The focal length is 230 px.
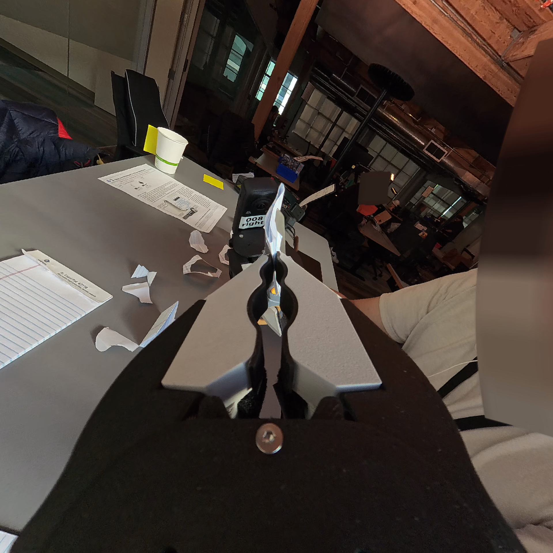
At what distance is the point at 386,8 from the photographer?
113.80 inches

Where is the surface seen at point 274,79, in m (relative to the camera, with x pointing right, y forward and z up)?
(-0.031, 3.330, 2.826)

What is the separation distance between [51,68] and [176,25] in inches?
77.68

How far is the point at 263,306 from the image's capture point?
4.29 inches

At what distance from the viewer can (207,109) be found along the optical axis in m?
4.357

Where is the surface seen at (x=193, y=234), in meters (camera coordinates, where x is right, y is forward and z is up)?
(-0.198, 0.553, 0.101)

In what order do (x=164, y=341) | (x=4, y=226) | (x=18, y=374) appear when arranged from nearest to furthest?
(x=164, y=341) < (x=18, y=374) < (x=4, y=226)

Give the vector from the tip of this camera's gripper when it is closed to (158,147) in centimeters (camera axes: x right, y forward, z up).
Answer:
(-36.3, 56.1, 38.4)

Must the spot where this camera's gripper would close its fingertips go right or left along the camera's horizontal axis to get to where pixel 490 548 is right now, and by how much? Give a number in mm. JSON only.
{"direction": "right", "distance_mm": 35}

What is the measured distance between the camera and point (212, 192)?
0.831 metres

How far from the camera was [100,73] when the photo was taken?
225.9 cm

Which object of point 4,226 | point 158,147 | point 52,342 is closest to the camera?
point 52,342

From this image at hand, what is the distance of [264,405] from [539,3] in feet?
15.286

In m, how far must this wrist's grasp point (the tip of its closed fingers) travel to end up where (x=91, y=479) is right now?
0.125

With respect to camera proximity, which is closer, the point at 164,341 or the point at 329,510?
the point at 329,510

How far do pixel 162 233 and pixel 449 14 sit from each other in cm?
457.0

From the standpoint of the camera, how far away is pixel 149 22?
2.416 meters

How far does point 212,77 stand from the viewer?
4320mm

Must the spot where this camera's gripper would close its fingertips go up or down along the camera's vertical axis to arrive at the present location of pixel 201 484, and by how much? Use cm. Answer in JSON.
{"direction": "down", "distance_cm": 5.4}

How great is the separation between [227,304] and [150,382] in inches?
1.45

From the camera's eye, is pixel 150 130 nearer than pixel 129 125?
Yes

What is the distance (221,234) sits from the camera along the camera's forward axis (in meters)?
0.652

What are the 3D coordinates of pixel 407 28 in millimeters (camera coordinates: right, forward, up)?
(1682, 2968, 3174)

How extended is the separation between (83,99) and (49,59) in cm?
146.3

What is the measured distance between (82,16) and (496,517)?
321.3 centimetres

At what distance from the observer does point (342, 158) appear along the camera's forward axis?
6.698 ft

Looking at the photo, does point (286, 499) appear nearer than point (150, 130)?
Yes
